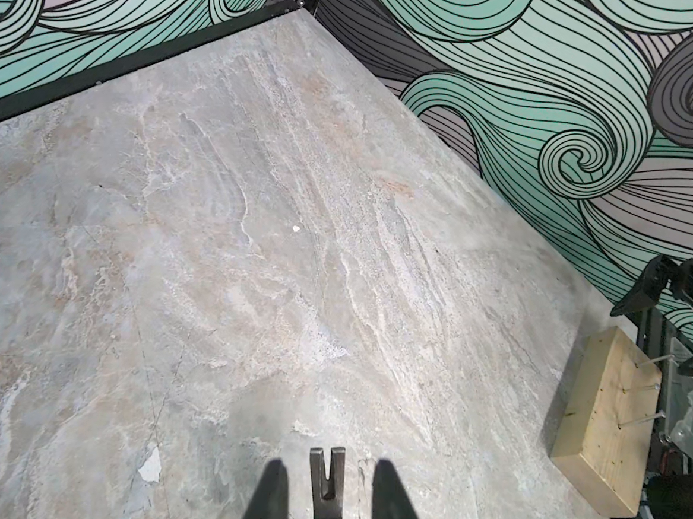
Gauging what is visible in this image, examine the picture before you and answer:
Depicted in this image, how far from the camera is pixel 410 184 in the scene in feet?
1.818

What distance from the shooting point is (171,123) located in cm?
42.8

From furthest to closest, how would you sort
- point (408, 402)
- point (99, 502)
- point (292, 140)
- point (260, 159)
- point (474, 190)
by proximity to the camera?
point (474, 190) > point (292, 140) > point (260, 159) > point (408, 402) > point (99, 502)

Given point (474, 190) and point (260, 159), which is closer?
point (260, 159)

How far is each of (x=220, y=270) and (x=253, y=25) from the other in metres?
0.398

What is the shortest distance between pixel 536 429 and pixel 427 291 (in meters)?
0.187

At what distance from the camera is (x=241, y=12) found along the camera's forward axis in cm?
60.2

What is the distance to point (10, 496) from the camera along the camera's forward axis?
0.831 feet

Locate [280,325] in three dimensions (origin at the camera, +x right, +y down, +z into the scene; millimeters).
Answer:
(-64, 60, 384)

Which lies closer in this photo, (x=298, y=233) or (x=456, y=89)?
(x=298, y=233)

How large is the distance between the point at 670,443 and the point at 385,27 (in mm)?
683

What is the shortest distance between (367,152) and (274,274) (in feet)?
0.751

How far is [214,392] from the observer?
0.333 m

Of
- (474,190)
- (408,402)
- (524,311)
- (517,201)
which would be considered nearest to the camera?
(408,402)

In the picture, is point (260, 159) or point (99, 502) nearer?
point (99, 502)

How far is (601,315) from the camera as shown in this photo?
2.002ft

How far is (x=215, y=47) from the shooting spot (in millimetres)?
506

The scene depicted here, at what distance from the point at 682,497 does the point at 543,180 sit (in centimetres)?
41.7

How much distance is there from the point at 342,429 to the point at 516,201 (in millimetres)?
504

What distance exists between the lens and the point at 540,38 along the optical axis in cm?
55.2

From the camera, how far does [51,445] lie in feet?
0.896

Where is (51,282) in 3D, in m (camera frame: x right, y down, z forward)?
(-0.241, 0.017, 0.315)

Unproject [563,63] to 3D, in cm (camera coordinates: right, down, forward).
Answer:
(29.6, -25.2, 55.4)
